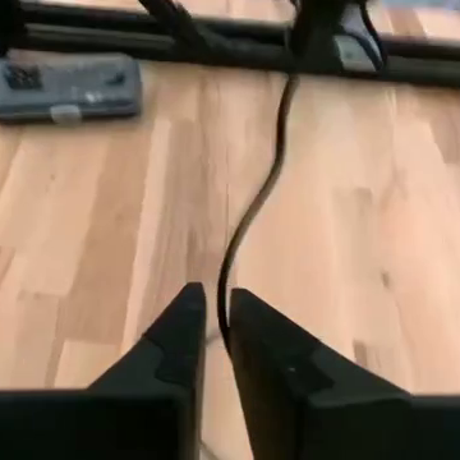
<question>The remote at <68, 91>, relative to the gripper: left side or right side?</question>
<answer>Left.</answer>
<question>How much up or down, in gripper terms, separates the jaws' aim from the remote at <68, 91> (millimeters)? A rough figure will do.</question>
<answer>42 millimetres up.</answer>
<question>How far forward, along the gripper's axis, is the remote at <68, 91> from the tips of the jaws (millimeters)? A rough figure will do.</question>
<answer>342 millimetres.</answer>
